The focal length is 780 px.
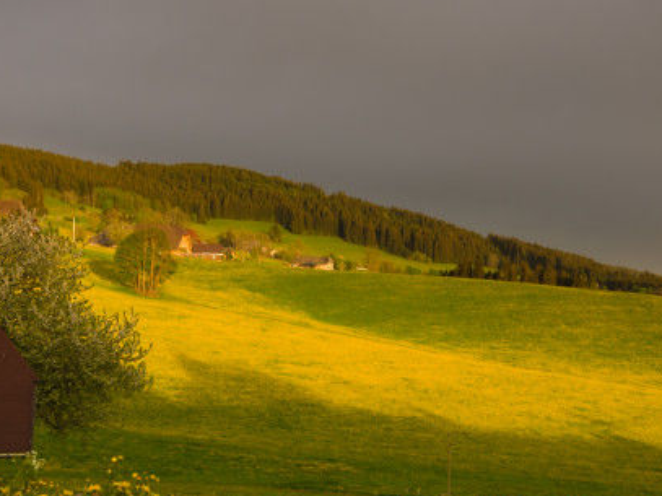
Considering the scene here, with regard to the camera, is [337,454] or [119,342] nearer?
[119,342]

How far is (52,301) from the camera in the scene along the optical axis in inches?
1542

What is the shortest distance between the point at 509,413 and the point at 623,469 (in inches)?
538

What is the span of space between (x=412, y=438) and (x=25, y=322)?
28.4 meters

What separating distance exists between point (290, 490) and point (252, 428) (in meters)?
16.9

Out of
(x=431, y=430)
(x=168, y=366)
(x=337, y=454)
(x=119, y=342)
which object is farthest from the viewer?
(x=168, y=366)

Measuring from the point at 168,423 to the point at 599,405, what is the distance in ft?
122

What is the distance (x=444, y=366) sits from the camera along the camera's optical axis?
7773 centimetres

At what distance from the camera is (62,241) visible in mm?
44862

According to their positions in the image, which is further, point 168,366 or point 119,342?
point 168,366

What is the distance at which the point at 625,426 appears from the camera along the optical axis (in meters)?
61.9

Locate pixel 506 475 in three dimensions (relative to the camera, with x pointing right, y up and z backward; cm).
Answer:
(1048, -1370, -4591)

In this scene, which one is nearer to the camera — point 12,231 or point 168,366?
point 12,231

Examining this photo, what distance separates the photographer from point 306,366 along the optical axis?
7289cm

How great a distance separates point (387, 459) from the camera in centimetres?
4816

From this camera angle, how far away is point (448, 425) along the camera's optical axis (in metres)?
59.2

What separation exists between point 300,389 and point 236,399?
252 inches

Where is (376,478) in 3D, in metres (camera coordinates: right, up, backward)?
(2.48, -12.72, -42.00)

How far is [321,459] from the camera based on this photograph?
46649mm

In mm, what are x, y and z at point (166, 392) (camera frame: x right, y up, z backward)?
(-12858, -11490, -60669)

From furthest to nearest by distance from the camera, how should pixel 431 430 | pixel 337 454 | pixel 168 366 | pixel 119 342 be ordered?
pixel 168 366 > pixel 431 430 > pixel 337 454 > pixel 119 342

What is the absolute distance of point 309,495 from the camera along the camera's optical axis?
3639cm

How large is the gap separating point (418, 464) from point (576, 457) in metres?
12.6
